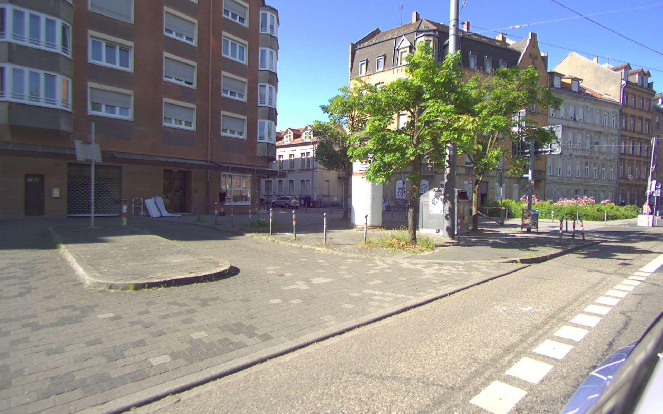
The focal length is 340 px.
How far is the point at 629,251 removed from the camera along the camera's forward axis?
10.9m

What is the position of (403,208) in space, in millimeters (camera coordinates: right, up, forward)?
(8007, -608, 36105)

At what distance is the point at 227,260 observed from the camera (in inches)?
294

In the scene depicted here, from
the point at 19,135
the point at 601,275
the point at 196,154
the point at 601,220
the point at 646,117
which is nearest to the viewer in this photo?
the point at 601,275

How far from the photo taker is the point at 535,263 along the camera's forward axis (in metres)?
8.73

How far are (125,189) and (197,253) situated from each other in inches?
581

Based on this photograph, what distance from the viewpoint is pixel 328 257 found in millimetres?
8643

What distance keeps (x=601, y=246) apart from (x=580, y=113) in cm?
4067

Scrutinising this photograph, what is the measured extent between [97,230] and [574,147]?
168 feet

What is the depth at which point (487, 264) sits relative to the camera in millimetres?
8156

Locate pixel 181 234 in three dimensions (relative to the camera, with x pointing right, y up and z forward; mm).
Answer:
(-5253, -1084, 12376)

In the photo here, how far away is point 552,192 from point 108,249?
47875 mm

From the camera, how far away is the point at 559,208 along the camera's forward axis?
28.1 meters

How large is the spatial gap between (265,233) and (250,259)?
4614 mm

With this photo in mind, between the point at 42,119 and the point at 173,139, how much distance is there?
6385 millimetres

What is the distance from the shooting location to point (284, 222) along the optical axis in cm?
1683

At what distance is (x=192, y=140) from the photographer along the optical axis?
2243 cm

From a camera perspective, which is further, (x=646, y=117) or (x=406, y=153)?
(x=646, y=117)

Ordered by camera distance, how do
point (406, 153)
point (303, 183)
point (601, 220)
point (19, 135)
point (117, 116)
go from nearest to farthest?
point (406, 153), point (19, 135), point (117, 116), point (601, 220), point (303, 183)

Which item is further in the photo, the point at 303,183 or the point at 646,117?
the point at 646,117

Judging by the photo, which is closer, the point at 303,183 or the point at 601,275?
the point at 601,275

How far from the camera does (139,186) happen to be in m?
20.3

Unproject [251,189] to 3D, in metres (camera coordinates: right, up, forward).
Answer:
(-5.78, 1.01, 26.20)
